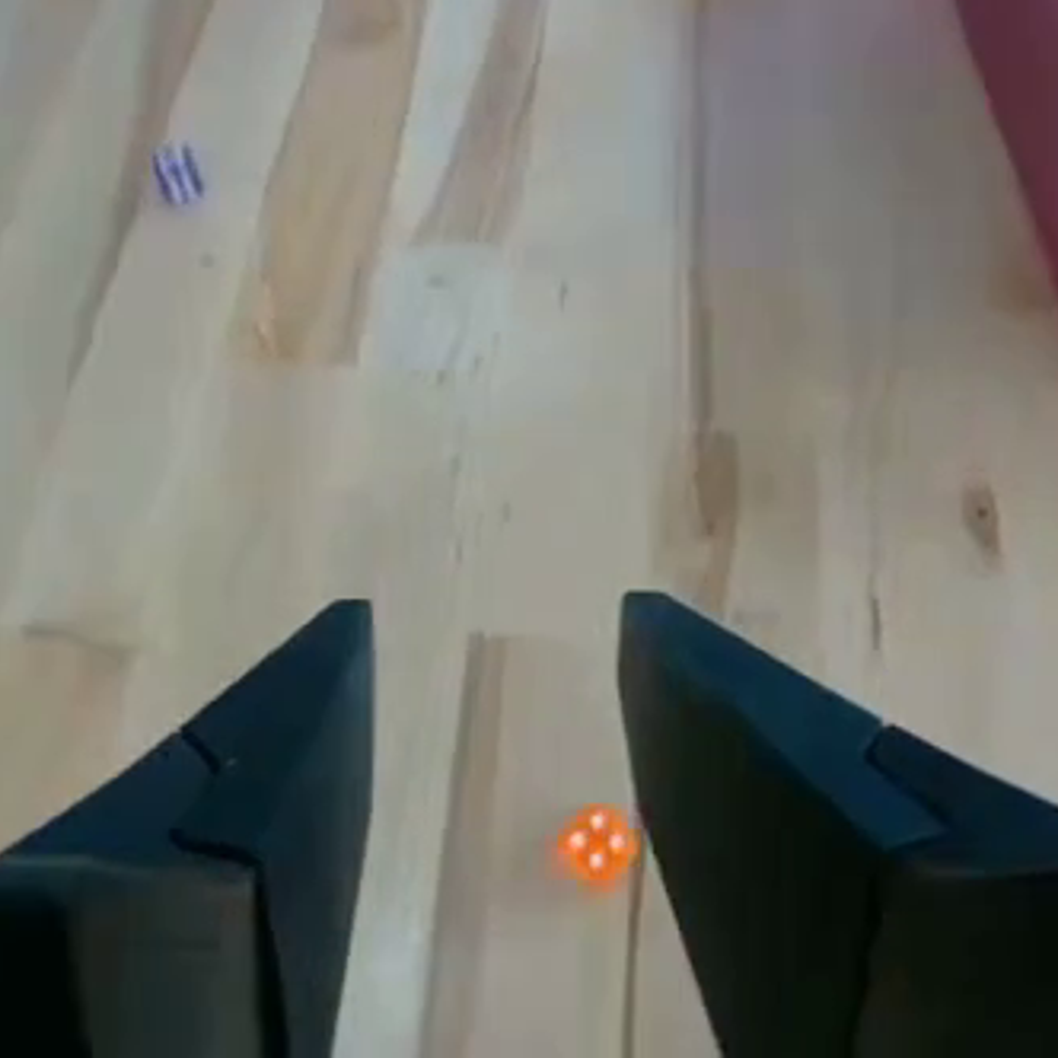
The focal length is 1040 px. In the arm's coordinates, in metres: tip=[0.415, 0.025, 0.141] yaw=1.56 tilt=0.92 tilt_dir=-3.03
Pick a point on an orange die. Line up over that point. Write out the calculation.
Orange die: at (597, 839)
Spot straight below the gripper: (572, 899)
Gap right in the picture ≈ 0.007 m
Gap up in the picture ≈ 0.013 m
Picture right, in the arm's axes = (cos(yaw), sin(yaw)) = (cos(1.56), sin(1.56)) = (0.011, 1.000)
Picture up, in the arm's axes = (-sin(yaw), cos(yaw)) = (-1.000, 0.011)
Move = gap right × picture right + gap up × picture up = 0.007 × (0.011, 1.000) + 0.013 × (-1.000, 0.011) = (-0.013, 0.007) m
Goal = tip + move = (0.415, 0.025) + (-0.013, 0.007) = (0.402, 0.032) m
Distance to move = √((-0.013)² + 0.007²) = 0.015 m
Lined up already (within 0.02 m)? 0.015 < 0.02, so yes
